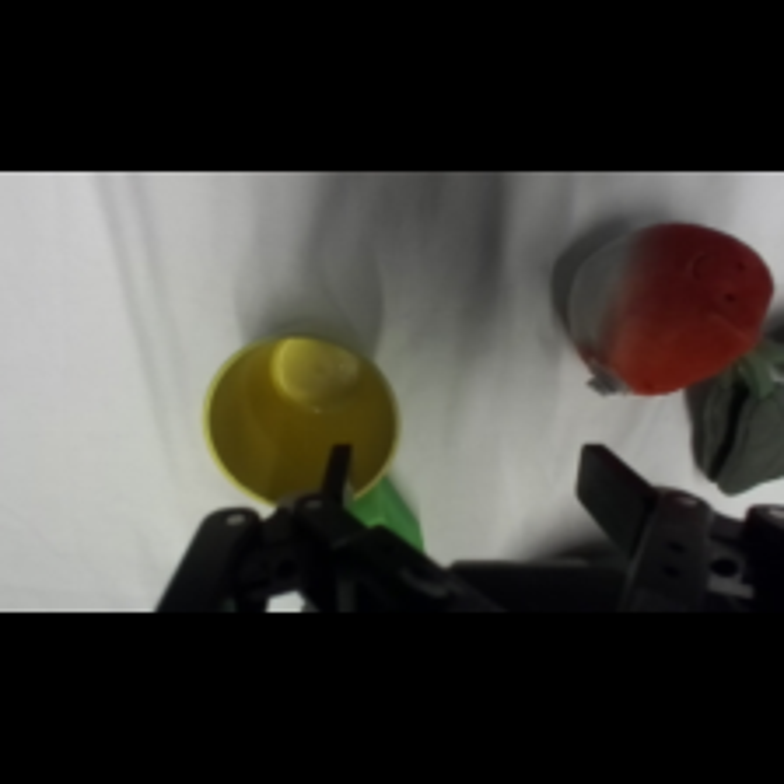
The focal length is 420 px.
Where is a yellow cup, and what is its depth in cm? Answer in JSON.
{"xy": [274, 411], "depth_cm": 23.4}
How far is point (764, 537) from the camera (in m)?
0.10
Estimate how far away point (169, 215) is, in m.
0.21
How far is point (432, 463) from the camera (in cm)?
26.8
